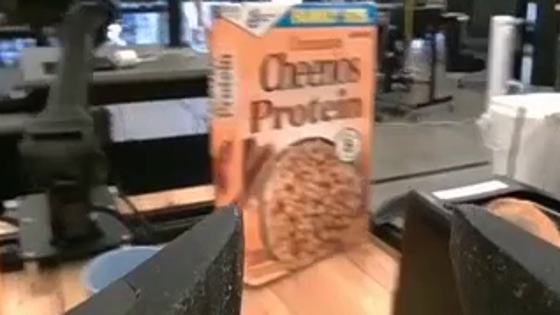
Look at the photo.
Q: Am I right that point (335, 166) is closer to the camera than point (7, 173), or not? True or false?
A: True
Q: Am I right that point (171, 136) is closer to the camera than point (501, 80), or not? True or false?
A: True
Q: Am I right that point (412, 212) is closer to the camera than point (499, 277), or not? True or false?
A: False
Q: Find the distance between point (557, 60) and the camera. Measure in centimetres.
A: Approx. 434.1 cm
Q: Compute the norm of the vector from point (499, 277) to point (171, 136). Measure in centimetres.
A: Approx. 162.7 cm
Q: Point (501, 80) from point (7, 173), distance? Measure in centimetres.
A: Approx. 380.9 cm
